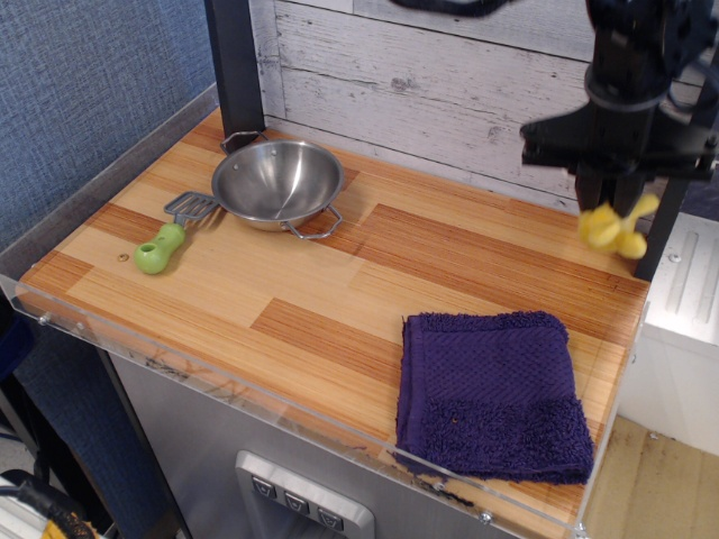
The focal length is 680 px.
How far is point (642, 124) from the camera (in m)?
0.34
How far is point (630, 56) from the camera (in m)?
0.31
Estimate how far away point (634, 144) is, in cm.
35.9
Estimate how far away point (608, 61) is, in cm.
32.1
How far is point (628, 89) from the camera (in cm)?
32.3
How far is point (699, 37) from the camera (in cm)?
30.4
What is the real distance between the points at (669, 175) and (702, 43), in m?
0.09
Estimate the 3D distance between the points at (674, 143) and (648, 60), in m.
0.07
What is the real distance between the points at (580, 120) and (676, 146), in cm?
5.2
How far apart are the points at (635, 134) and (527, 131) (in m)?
0.06
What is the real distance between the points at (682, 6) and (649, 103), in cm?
5.8
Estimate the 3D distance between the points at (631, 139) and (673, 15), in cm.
9.1
